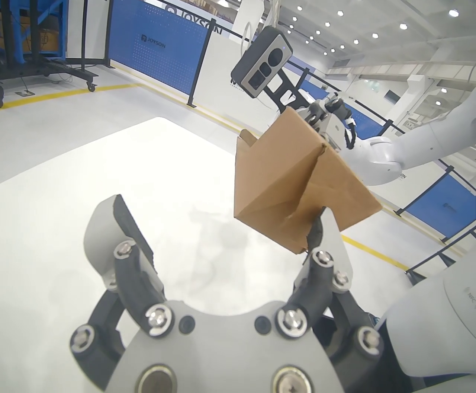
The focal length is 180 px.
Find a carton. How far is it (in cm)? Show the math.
Position in the image: (297, 179)
Edge pixels: (247, 225), (334, 150)
Apparent span = √((334 - 247)² + (225 - 150)²) = 115 px
Real span ≈ 8.0 cm
Depth = focal length × real span / apparent span = 180 × 8.0 / 115 = 12.5 cm
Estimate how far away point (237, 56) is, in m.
2.452
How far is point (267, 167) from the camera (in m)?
0.136
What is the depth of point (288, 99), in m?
0.270
